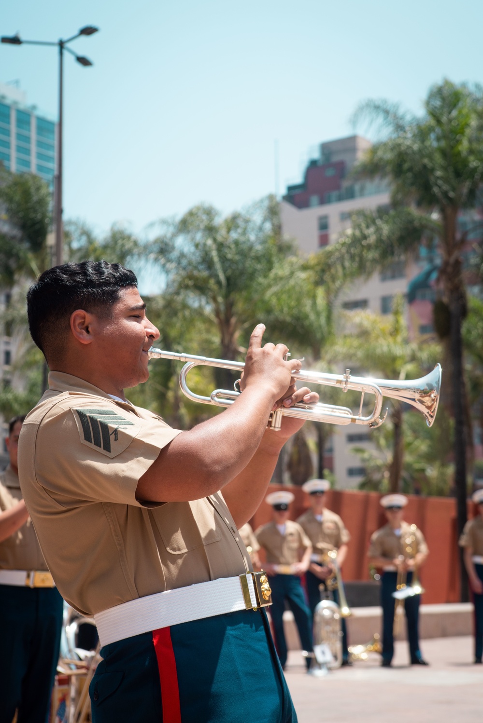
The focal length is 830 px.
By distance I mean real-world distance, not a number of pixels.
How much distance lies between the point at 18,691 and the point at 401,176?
1579cm

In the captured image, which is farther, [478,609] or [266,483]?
[478,609]

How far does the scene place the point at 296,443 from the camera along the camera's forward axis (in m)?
28.7

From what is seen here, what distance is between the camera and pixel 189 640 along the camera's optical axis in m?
1.93

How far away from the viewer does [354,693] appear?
319 inches

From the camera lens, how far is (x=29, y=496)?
2.02 m

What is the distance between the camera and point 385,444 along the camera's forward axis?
4531 centimetres

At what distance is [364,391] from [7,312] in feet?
68.1

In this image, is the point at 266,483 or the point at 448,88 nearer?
the point at 266,483

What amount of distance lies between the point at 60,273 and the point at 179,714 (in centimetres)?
113

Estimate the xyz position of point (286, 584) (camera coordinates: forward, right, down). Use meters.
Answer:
(10.12, 0.55, 2.72)

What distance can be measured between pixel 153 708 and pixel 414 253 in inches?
696

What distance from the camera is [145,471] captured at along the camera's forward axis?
1866 millimetres

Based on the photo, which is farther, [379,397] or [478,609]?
[478,609]

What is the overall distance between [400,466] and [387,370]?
3.29 meters

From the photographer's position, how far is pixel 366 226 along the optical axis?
18734mm

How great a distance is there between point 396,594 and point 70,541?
941 cm

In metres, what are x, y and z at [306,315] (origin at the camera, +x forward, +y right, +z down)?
(23.34, 1.84, -1.30)

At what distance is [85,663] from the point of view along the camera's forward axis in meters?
4.88

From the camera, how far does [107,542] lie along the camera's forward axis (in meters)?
1.96

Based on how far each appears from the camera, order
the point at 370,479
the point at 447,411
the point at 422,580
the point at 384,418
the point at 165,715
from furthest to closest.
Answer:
the point at 370,479 → the point at 447,411 → the point at 422,580 → the point at 384,418 → the point at 165,715

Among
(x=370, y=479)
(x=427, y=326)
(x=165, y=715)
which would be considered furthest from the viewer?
(x=427, y=326)

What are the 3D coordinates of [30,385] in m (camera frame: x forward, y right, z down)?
(36.41, -9.23, 1.04)
